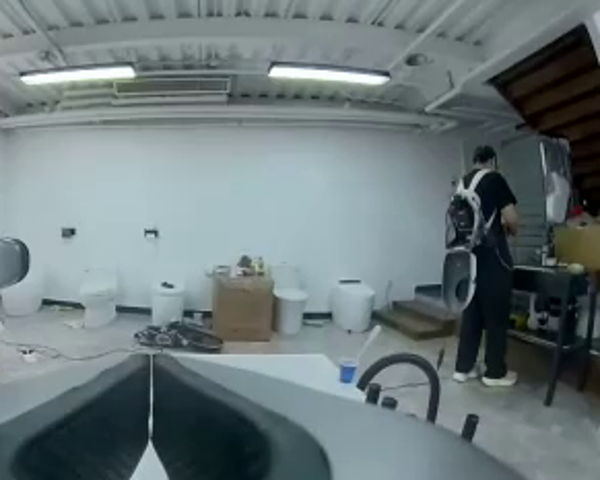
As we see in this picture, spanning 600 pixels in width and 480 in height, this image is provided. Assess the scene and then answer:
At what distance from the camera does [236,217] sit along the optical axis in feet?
12.37

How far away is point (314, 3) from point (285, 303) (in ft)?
9.18

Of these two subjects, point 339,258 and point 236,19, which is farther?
point 339,258

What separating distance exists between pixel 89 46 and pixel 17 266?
2.76 metres

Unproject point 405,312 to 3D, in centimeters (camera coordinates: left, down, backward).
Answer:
(-134.1, 89.2, -419.2)

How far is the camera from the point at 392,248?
4444 millimetres

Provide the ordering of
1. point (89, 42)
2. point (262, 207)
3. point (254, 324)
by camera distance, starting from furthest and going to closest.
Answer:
point (262, 207), point (254, 324), point (89, 42)

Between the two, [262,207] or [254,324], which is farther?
[262,207]

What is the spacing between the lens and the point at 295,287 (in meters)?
3.92

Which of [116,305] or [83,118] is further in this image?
[116,305]

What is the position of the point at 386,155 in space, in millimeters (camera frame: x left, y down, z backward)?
(-1200, -1095, -4376)

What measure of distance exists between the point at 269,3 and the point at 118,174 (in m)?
2.60

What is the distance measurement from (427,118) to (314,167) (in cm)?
165.2

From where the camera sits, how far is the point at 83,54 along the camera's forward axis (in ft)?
7.04

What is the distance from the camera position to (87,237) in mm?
3204

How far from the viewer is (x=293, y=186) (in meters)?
3.98

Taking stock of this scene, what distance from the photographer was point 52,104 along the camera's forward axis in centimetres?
285.3

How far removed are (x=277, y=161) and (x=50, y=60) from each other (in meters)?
2.82

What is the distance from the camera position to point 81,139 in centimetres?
309.2

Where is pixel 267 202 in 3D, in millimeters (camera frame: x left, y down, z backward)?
(390, -452, -3884)

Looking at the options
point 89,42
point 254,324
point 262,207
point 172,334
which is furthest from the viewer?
point 262,207

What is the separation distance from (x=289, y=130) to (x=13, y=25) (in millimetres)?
3313

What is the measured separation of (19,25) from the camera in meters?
1.45
